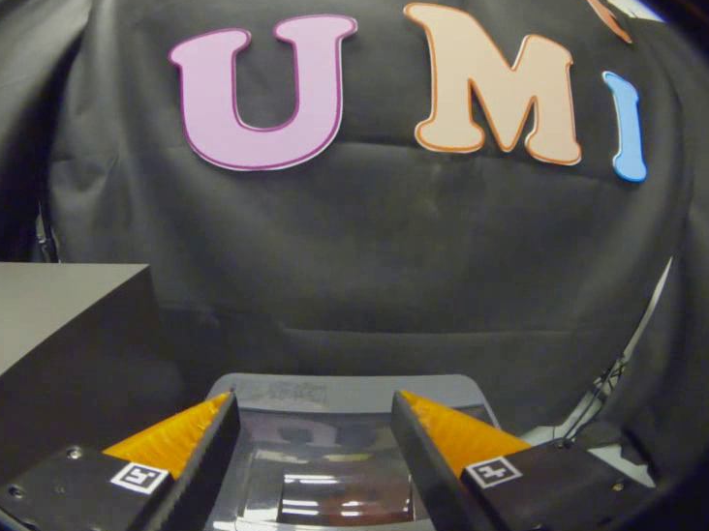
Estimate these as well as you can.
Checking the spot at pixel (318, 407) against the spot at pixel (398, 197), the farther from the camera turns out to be the spot at pixel (398, 197).
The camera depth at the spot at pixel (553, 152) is 18.5 cm.
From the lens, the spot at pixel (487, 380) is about 27.6 cm away.
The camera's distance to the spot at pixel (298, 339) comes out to 25.4 cm.
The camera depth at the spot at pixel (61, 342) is 5.9 cm.
